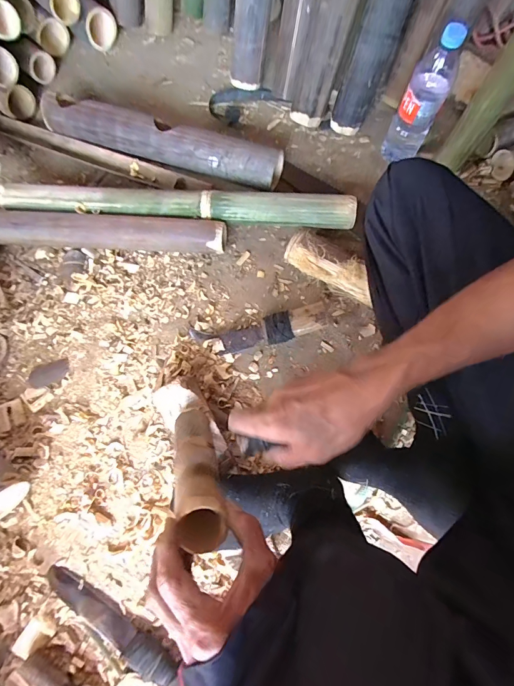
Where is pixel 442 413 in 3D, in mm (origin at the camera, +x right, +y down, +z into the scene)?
(228, 86, 428)

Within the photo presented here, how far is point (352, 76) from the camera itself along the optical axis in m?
0.611

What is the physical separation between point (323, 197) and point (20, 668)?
0.827m

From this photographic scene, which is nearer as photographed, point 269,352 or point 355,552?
point 355,552

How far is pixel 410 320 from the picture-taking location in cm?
44.4

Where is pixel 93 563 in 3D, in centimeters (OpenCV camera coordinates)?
(-24.2, 32.5, 51.6)

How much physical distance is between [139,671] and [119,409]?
1.160 feet

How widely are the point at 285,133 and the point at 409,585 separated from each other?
0.796 m

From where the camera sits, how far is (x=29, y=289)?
2.098ft

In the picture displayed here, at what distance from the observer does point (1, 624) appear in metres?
0.486

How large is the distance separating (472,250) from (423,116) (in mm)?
347

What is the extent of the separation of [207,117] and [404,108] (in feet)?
1.316

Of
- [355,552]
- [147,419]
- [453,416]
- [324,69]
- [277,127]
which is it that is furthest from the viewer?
[277,127]

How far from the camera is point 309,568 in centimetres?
29.0

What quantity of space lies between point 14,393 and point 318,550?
0.548 meters

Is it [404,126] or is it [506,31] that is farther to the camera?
[506,31]

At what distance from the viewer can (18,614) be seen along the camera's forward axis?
1.613 ft

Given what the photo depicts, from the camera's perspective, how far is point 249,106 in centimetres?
76.2

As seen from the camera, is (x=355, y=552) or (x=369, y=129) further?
(x=369, y=129)

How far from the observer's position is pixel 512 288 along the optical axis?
29.8 centimetres

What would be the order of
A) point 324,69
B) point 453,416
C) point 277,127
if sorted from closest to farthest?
point 453,416
point 324,69
point 277,127

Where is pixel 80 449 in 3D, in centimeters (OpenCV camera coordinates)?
(-28.5, 17.1, 56.4)

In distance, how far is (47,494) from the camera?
542mm
